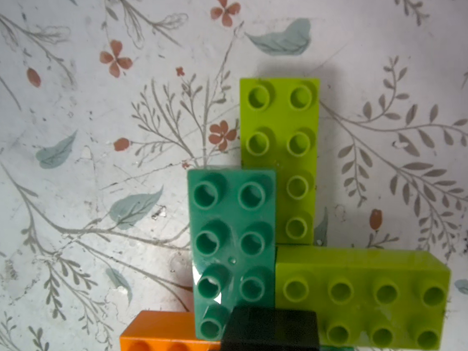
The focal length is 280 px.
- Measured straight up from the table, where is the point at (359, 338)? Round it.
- 4cm
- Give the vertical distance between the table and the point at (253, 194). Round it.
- 4cm
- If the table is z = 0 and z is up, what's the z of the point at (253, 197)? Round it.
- 4cm
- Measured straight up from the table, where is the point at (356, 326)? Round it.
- 4cm
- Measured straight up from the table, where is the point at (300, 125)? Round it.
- 2cm
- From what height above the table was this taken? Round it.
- 14cm
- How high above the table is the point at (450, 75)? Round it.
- 0cm
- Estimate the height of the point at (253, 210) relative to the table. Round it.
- 4cm
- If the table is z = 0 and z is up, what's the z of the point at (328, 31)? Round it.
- 0cm
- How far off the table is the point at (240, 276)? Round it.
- 4cm
